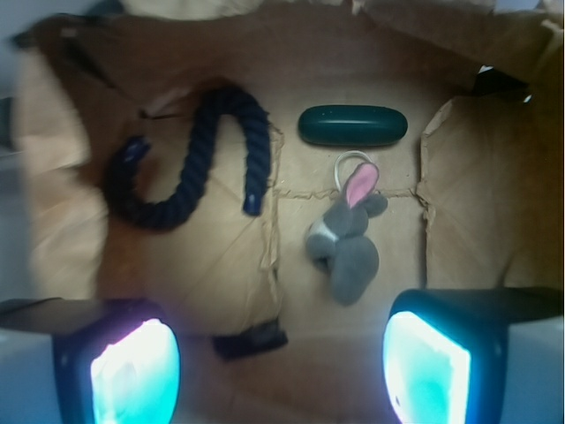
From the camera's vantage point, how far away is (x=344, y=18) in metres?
0.158

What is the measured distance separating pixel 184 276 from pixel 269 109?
5.21 inches

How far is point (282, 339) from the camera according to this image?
0.641 ft

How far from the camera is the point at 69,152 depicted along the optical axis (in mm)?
95

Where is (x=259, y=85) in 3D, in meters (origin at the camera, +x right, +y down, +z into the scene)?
(-0.006, -0.091, 0.201)

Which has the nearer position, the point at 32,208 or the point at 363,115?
the point at 32,208

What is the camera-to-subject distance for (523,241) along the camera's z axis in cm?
18.0

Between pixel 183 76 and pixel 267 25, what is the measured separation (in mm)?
60

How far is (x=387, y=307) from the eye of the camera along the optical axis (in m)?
0.197

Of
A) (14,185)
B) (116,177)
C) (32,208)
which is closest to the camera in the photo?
(32,208)

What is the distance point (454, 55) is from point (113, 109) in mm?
214

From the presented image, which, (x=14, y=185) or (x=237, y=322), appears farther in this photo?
(x=14, y=185)

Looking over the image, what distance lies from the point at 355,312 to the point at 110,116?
0.196 metres

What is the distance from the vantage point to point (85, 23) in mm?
116

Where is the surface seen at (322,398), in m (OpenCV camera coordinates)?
(0.037, 0.125, 0.194)

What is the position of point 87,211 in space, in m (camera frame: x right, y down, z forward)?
(-0.062, -0.002, 0.098)

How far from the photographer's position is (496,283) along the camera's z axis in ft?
0.619

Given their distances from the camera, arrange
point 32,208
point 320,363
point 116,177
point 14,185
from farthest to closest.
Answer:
point 14,185 → point 320,363 → point 116,177 → point 32,208

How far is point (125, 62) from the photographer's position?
145 mm

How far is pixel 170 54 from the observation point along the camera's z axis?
0.154 m

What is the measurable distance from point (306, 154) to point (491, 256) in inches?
5.79

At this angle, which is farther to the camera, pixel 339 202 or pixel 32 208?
pixel 339 202

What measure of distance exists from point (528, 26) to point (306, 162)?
13.9 centimetres
